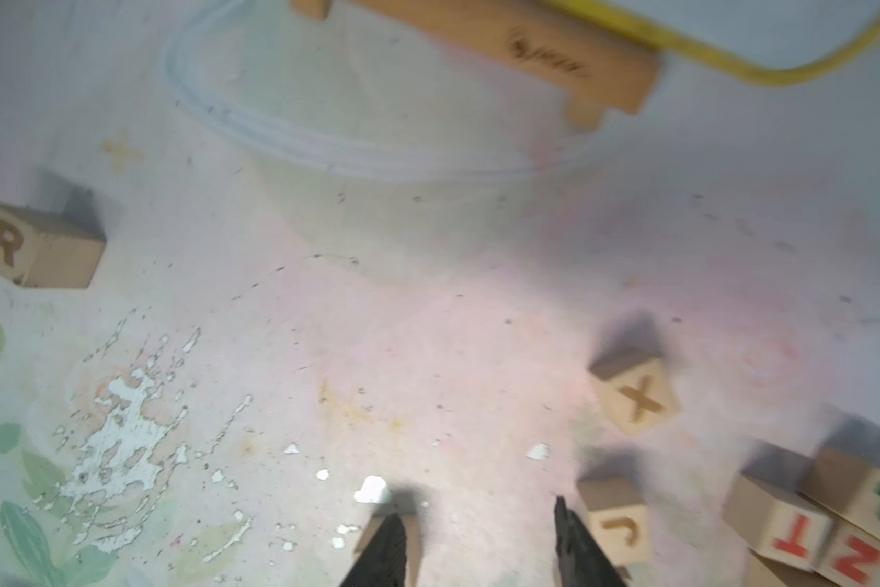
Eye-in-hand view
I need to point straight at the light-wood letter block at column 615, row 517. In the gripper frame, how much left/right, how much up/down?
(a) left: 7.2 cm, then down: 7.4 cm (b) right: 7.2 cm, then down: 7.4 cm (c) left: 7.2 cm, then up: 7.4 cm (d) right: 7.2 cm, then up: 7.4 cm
(b) right: 7.2 cm, then down: 7.4 cm

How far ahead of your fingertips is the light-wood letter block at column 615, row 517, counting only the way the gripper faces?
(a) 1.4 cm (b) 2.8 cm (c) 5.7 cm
(c) 5.7 cm

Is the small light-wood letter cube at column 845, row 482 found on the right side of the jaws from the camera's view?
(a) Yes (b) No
(a) Yes

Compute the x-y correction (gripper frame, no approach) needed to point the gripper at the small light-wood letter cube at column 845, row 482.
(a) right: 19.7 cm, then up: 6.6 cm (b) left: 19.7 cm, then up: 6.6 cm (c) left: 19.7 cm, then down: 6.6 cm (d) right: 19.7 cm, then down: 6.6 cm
(d) right: 19.7 cm, then down: 6.6 cm

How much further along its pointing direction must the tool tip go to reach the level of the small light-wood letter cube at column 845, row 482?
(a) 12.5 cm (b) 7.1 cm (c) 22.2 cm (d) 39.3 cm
(b) 7.1 cm

